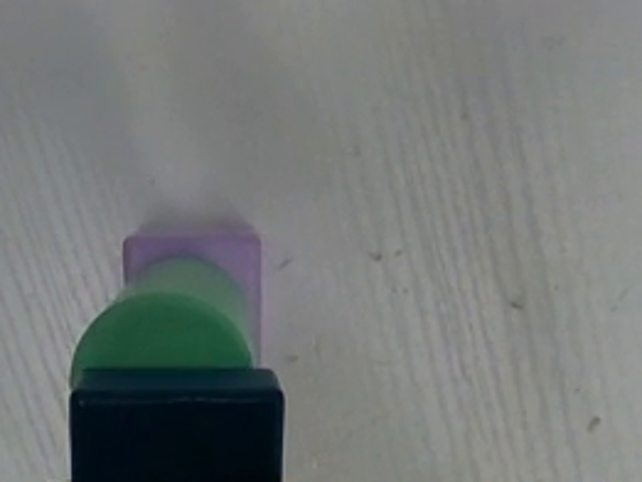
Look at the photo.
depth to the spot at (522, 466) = 24 centimetres
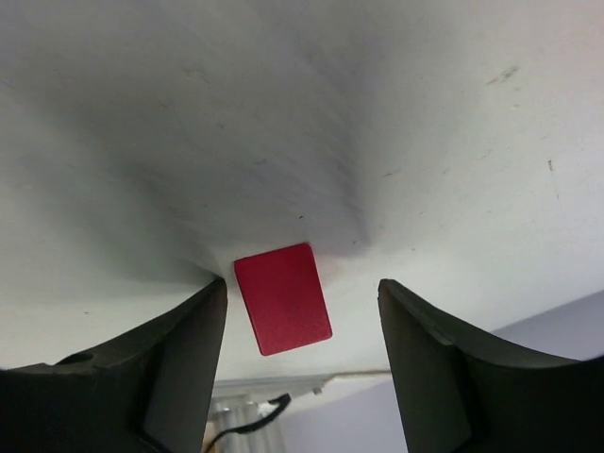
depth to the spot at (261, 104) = 8 centimetres
